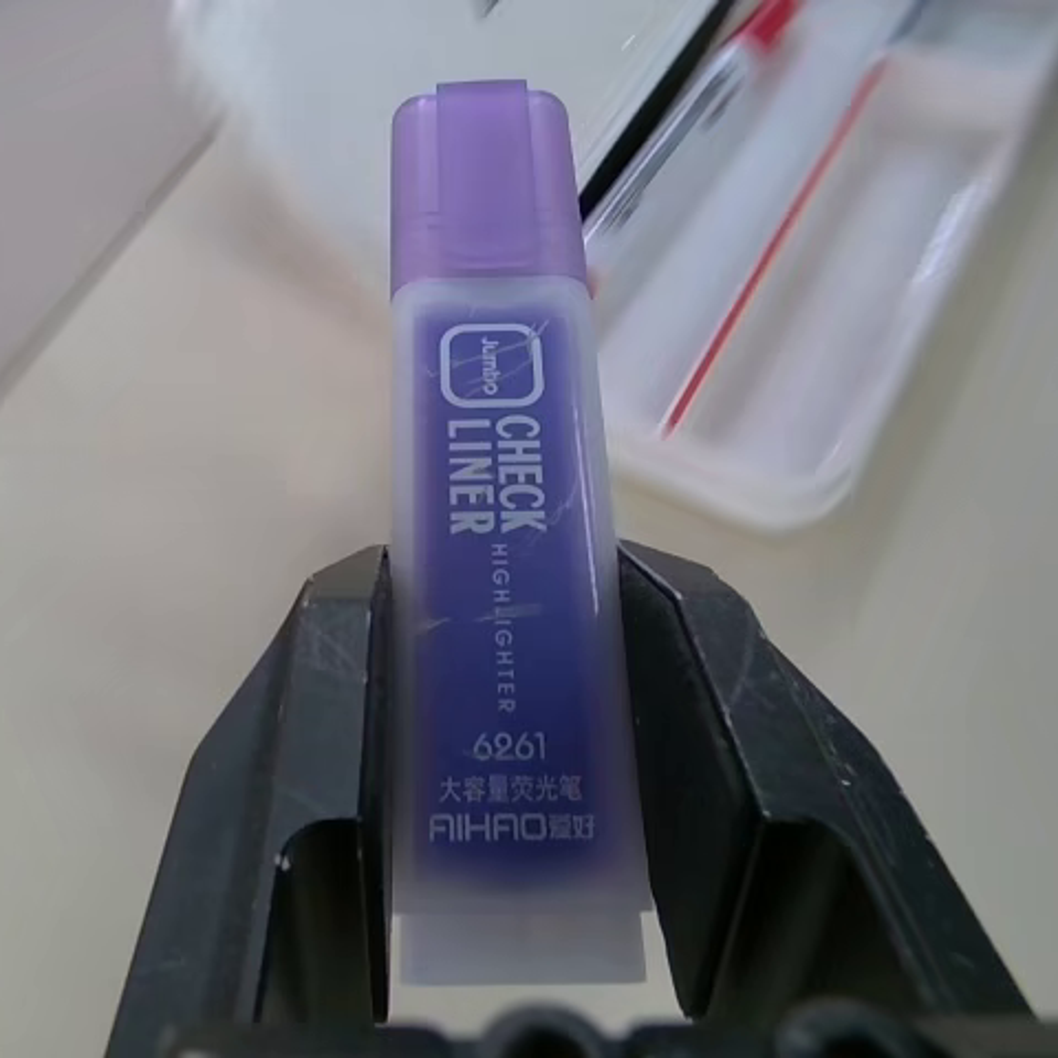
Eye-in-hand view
Guess how far the purple highlighter is from the lens. Use millimetres. Format: JSON
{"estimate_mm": 77}
Teleop here, how wide is the purple highlighter so I can set the jaws? Use millimetres. Format: JSON
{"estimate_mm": 22}
